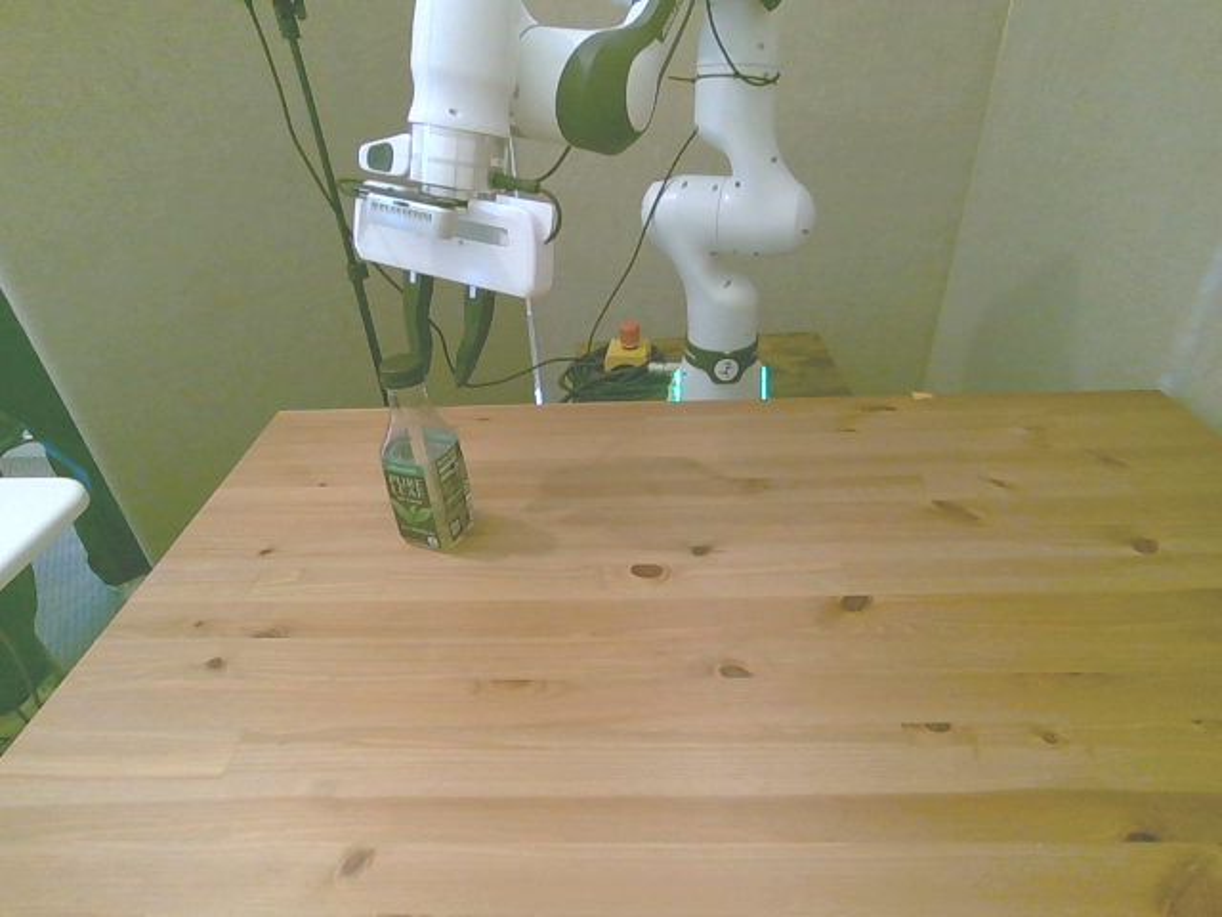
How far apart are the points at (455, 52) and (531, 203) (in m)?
0.12
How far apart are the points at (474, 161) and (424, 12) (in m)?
0.11
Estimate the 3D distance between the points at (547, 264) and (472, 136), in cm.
11.7
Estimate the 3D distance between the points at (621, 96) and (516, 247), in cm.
15.2
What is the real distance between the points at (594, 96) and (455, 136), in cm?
12.0
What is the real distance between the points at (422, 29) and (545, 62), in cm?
10.3
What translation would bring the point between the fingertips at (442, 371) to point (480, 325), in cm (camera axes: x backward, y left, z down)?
3.8, -4.3, -3.8
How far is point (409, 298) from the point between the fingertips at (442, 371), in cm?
7.4
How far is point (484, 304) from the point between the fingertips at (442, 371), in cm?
8.8
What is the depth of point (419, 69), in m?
0.61
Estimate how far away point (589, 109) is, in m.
0.63
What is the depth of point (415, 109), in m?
0.62
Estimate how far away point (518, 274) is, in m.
0.65
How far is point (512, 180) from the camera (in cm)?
63.8
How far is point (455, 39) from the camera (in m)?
0.59
